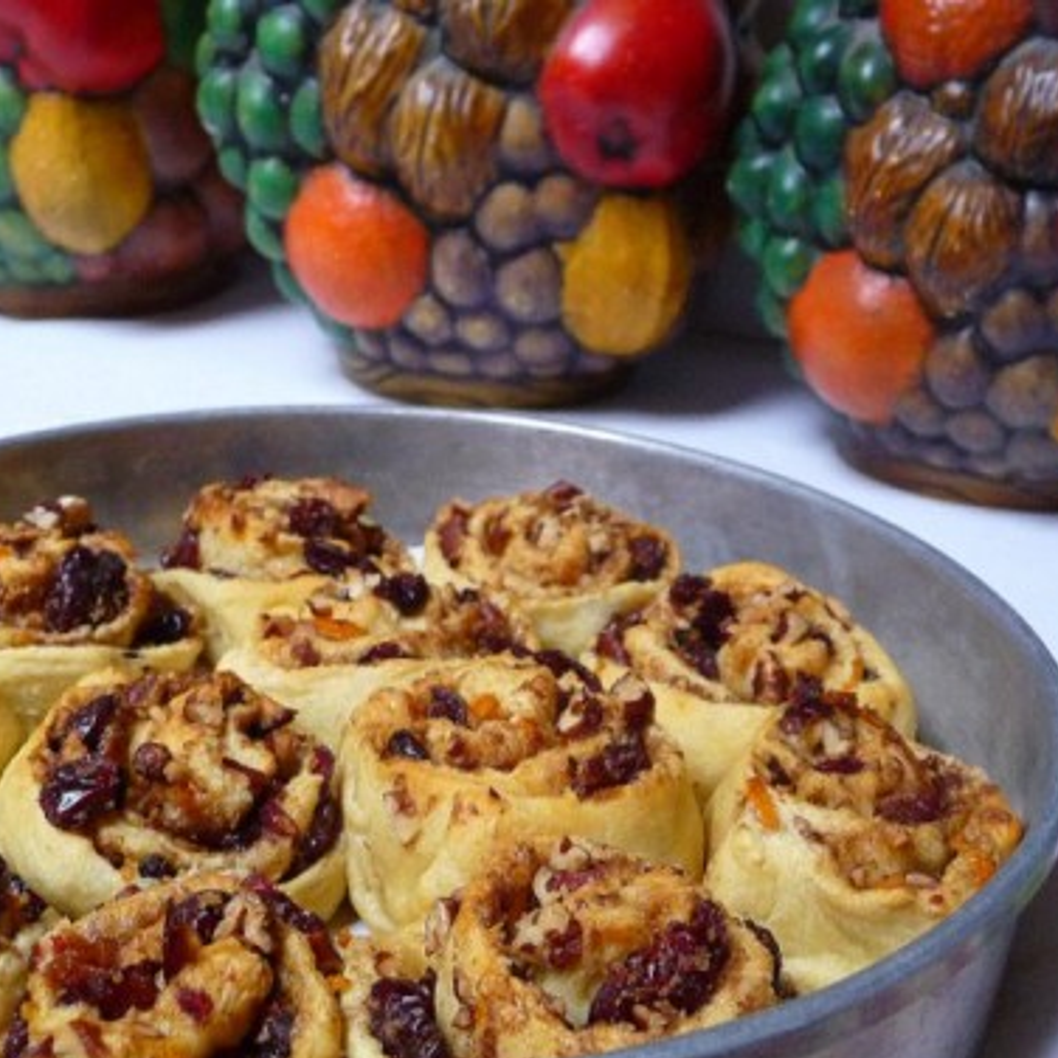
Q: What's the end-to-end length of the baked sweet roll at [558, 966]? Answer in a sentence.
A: Tip to tip, the baked sweet roll at [558, 966] measures about 6.5 centimeters.
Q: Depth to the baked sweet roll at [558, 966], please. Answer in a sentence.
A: Seen from the camera, the baked sweet roll at [558, 966] lies at a depth of 40.1 centimeters.
